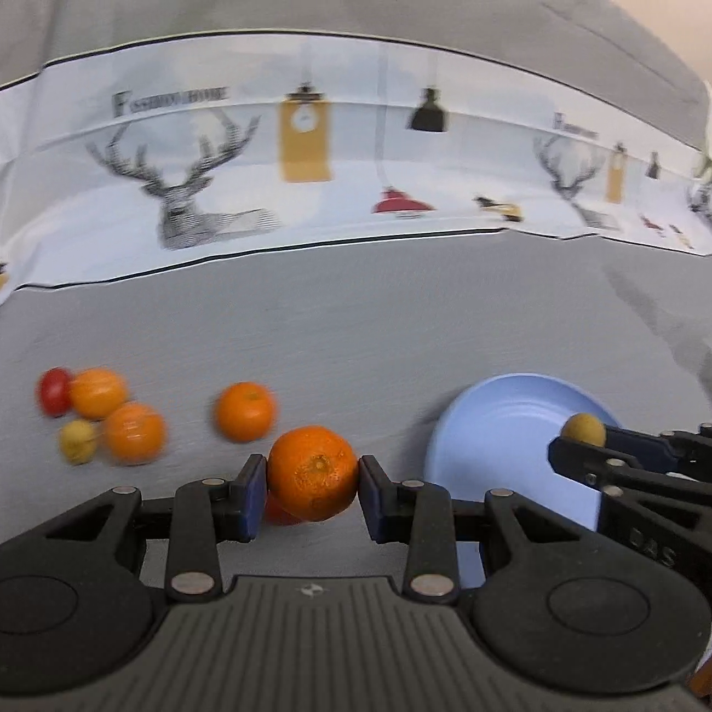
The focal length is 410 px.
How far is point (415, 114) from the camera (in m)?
0.448
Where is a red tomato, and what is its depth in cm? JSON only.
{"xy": [53, 390], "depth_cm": 23.6}
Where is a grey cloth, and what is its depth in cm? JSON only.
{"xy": [381, 340], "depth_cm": 32.8}
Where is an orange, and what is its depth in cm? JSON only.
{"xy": [313, 472], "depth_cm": 13.7}
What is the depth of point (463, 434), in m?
0.269
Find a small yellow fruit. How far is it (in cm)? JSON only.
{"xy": [77, 441], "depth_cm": 22.2}
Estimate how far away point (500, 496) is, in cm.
9.1
